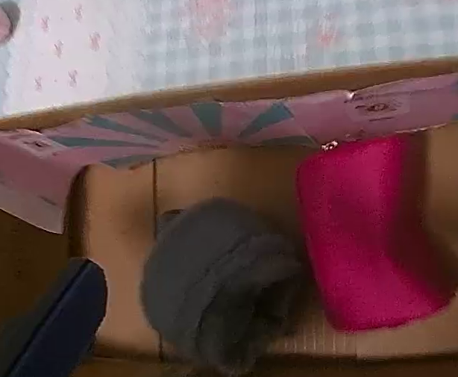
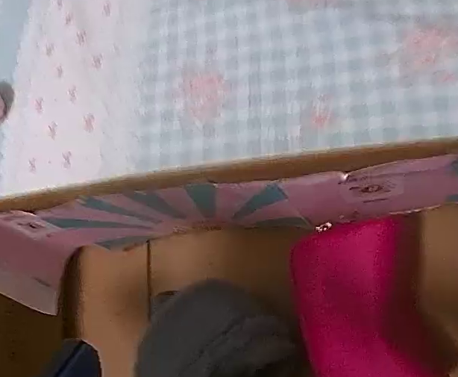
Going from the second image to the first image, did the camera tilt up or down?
Down.

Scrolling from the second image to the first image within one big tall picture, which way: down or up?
Down.

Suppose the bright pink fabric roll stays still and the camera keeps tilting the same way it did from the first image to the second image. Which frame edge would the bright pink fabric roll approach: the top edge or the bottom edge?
The bottom edge.

